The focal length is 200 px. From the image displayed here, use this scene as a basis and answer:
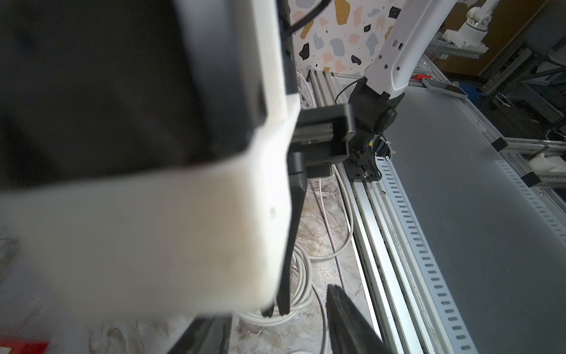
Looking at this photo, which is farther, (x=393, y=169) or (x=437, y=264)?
(x=393, y=169)

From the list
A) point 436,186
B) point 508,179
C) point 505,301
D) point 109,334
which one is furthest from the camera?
point 508,179

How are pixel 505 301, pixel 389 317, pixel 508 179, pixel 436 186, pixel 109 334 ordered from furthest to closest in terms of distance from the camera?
pixel 508 179, pixel 436 186, pixel 505 301, pixel 389 317, pixel 109 334

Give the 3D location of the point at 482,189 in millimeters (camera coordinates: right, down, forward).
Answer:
(491, 12, 479)

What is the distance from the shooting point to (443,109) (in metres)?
0.660

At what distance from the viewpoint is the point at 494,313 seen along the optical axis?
12.78 inches

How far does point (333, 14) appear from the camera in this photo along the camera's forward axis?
1.841ft

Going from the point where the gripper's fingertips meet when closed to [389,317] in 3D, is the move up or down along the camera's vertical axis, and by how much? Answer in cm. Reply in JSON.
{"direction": "down", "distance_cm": 13.6}

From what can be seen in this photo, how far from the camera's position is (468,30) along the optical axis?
98.2 cm

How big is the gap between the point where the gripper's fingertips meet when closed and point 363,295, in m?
0.273

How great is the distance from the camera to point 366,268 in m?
0.332

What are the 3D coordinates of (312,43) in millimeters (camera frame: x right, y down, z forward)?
(101, -404, 609)

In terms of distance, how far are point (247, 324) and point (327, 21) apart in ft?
2.334

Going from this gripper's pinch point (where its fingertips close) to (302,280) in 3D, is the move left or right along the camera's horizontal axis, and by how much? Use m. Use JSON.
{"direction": "right", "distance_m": 0.035}

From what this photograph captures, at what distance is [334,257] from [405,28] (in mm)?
345

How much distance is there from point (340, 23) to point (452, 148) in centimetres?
46.0

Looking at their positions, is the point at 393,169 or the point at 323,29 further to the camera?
the point at 323,29

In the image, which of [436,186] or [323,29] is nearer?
[436,186]

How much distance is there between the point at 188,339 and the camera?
2.50 inches

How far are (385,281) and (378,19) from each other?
0.673 metres

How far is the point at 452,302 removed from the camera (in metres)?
0.322

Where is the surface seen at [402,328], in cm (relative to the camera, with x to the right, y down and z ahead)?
(18.1, 19.8, 29.0)

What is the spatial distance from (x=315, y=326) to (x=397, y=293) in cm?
14.5

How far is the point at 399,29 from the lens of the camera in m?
0.297

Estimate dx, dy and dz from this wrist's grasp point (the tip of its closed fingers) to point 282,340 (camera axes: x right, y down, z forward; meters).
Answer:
(0.004, 0.143, 0.167)

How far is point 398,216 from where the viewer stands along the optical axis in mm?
396

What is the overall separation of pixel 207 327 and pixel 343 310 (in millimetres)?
49
